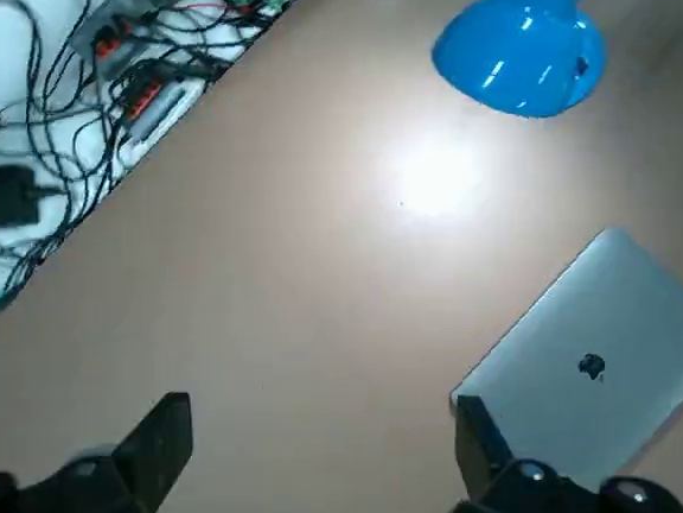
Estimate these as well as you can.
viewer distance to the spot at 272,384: 60.3 cm
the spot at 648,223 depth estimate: 56.8 cm
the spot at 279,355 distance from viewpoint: 60.4 cm
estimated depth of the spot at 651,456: 55.5 cm
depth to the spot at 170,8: 62.1 cm
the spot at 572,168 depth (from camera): 58.0 cm
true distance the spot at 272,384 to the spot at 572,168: 47.7 cm
